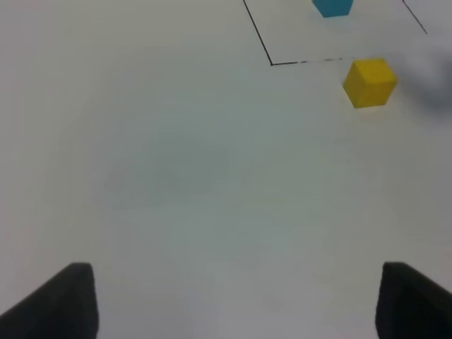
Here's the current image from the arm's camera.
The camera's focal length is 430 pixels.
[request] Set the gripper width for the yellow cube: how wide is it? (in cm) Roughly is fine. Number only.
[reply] 6
